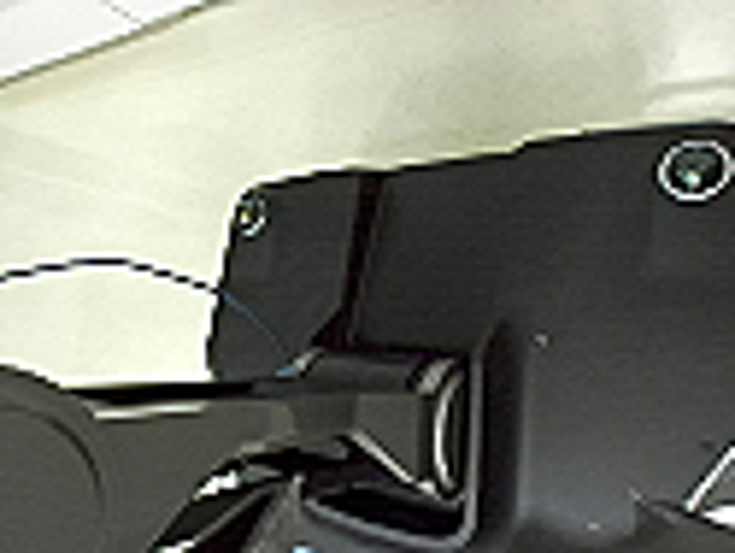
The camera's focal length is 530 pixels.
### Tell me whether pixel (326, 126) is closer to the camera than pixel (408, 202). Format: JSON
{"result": false}

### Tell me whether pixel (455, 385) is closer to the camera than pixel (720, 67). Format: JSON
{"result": true}

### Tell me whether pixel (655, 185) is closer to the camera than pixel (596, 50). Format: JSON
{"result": true}

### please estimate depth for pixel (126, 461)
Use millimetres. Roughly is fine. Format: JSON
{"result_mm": 235}

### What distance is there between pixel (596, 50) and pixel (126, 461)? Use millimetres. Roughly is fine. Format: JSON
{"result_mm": 833}

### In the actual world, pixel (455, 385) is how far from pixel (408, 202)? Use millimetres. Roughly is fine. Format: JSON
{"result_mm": 282}

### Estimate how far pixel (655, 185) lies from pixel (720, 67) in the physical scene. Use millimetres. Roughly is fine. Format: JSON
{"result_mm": 373}

